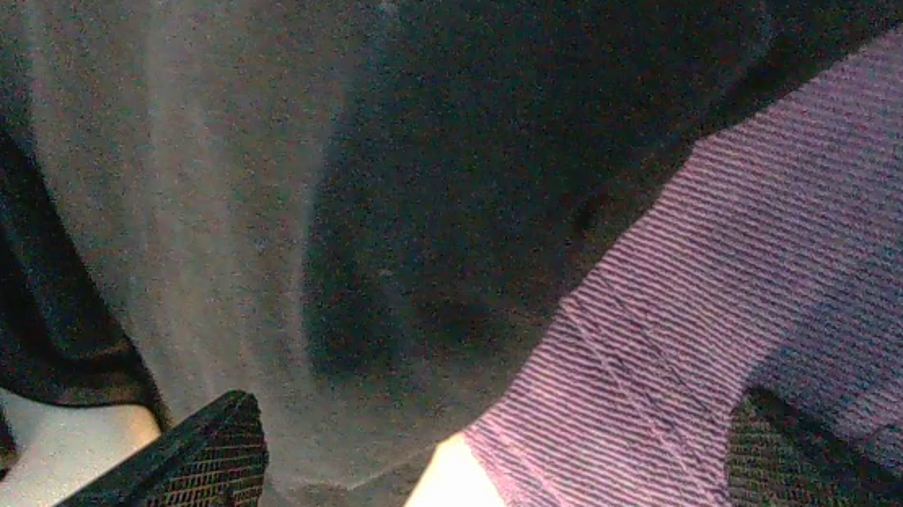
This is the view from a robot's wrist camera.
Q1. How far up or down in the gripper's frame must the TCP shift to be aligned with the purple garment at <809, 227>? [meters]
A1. The up/down move of the end effector in its own frame that lines it up with the purple garment at <809, 227> is 0.027 meters up.

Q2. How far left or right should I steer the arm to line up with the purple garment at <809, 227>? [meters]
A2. Estimate: 0.047 meters right.

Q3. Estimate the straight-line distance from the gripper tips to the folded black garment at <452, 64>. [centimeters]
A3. roughly 5.3 centimeters

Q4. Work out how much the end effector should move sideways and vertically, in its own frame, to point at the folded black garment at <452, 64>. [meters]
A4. The gripper should go 0.006 meters left and 0.049 meters up.

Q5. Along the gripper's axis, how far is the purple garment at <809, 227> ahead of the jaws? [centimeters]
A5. 1.3 centimeters more.

